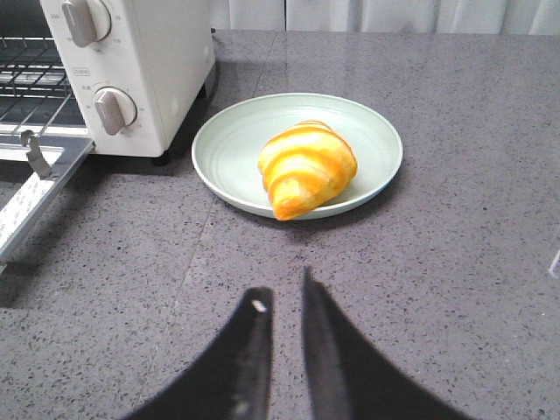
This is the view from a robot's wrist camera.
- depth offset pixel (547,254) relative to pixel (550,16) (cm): -31.3
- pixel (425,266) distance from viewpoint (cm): 32.4
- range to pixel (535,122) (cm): 47.0
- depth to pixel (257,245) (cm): 34.6
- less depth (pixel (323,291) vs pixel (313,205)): pixel (323,291)
